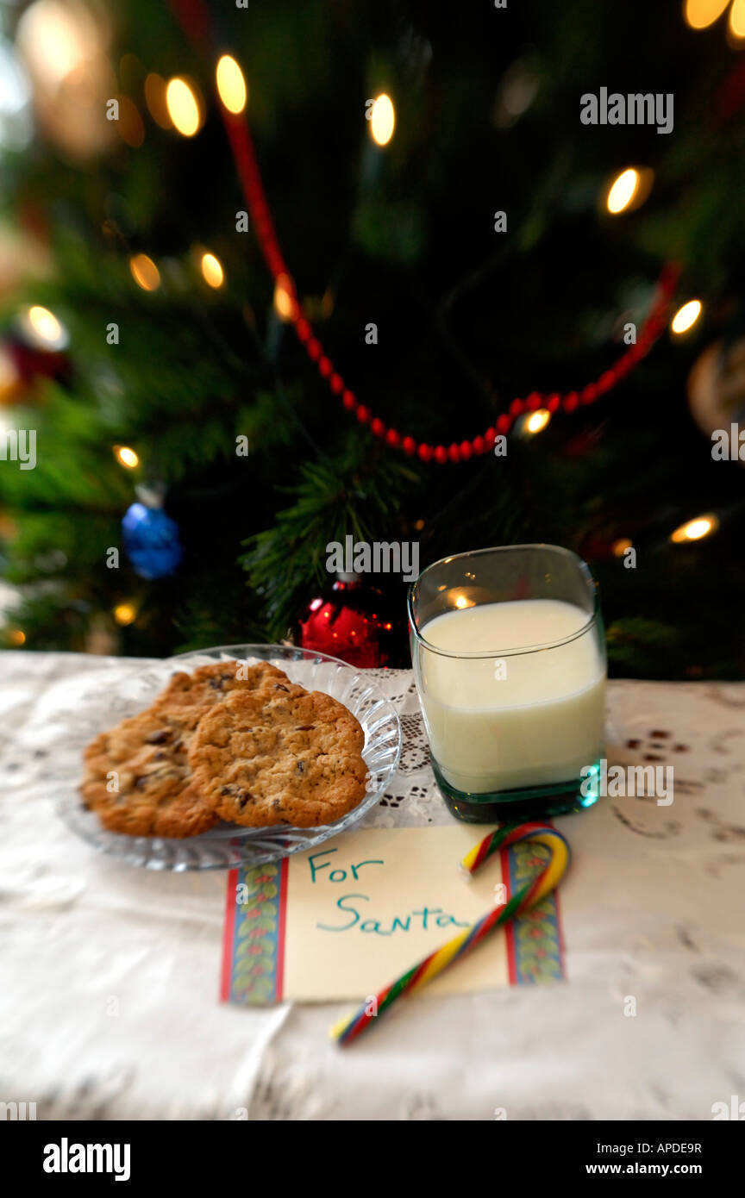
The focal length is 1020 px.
**Question:** What's the biggest dimension of the note card at (382, 918)? Roughly is fine. Reply in plain English.
**Answer:** Around 5 in, longest side.

**Question:** What size is the glass of milk at (511, 679) along its longest edge? Roughly is fine. Reply in plain English.
**Answer:** That's around 5 in.

**Question:** Let's figure out how wide the glass of milk at (511, 679) is. Roughly is fine. Reply in plain English.
**Answer:** 3 in wide.

**Question:** What's the range from the camera to the glass of milk at (511, 679)? Roughly is fine. Reply in plain English.
**Answer:** About 17 in.

**Question:** What's the distance to the note card at (382, 918) from the camera position? Roughly is fine. Reply in plain English.
**Answer:** I'd estimate 16 in.

